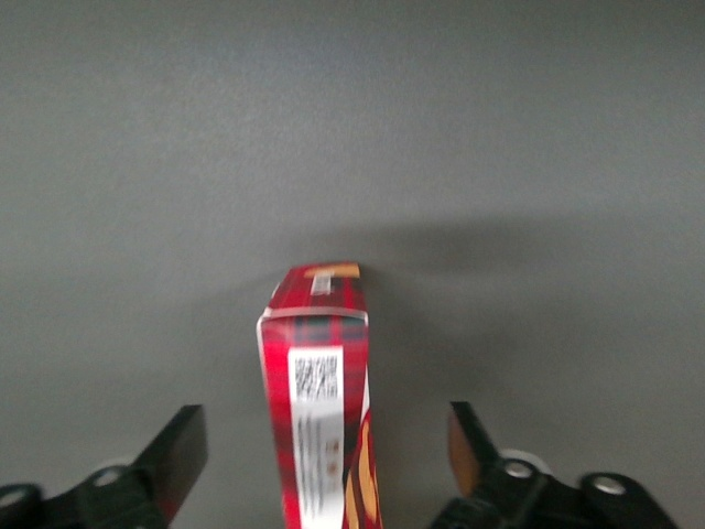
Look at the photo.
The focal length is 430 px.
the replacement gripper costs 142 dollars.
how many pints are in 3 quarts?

there are 6 pints in 3 quarts.

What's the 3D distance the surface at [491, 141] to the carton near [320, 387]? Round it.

0.17 m

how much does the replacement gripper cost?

it costs 142 dollars.

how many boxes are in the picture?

there's one box.

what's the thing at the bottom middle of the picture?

a red plaid box

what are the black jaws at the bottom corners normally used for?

they're used for gripping and picking things up.

